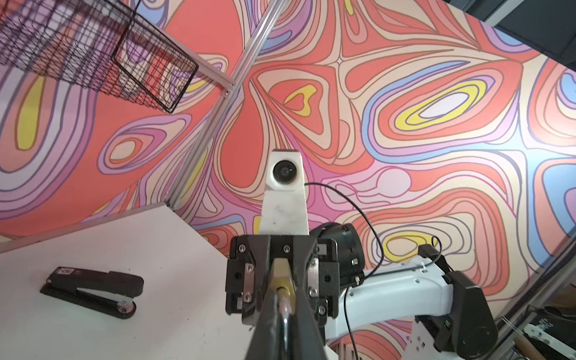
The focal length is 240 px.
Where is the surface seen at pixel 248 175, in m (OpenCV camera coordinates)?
(-0.137, -0.015, 0.821)

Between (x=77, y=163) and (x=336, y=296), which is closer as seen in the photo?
(x=336, y=296)

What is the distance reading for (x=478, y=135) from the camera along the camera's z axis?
0.660 m

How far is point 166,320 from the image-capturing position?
1.670 feet

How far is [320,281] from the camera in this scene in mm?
220

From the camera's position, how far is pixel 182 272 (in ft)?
2.086

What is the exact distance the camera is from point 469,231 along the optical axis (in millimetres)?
691

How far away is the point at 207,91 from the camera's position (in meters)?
0.731

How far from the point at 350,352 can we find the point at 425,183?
21.23 inches

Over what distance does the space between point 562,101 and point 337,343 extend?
876mm

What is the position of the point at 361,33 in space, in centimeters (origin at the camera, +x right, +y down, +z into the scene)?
(21.7, -40.6, 70.1)

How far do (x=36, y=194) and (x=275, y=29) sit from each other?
728 millimetres

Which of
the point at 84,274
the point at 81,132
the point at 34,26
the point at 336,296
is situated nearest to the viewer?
the point at 336,296

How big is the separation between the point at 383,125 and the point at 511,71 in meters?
0.334

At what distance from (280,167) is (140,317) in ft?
1.532

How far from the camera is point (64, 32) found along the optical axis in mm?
349

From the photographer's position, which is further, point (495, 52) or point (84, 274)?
point (495, 52)

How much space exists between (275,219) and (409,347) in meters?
0.336

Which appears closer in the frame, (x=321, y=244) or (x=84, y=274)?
(x=321, y=244)

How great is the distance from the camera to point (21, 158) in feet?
1.339

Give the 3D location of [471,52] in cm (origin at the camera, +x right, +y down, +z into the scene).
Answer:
(49.0, -32.1, 64.1)

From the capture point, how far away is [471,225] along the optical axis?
68.8 centimetres

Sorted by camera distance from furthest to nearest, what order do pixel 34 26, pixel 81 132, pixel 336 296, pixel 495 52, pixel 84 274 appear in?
pixel 495 52 > pixel 81 132 > pixel 84 274 > pixel 34 26 > pixel 336 296
